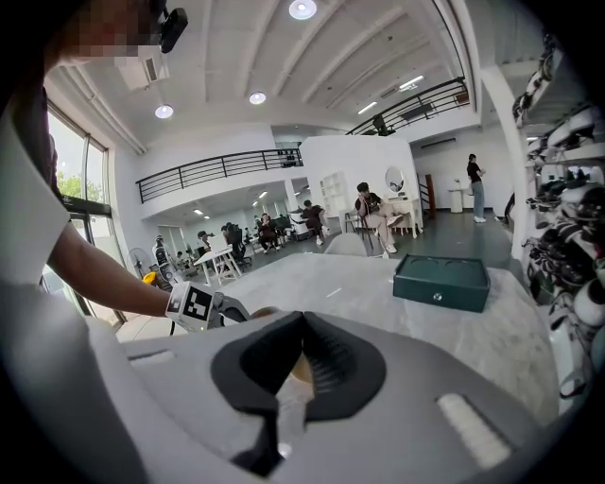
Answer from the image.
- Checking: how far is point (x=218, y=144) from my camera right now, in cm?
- 416.3 centimeters
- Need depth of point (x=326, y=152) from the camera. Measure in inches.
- 172.4 inches
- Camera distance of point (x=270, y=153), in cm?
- 516.6 centimeters
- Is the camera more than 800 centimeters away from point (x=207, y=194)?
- no
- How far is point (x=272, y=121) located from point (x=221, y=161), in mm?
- 2827 millimeters
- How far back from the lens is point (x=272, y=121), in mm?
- 4936 millimeters
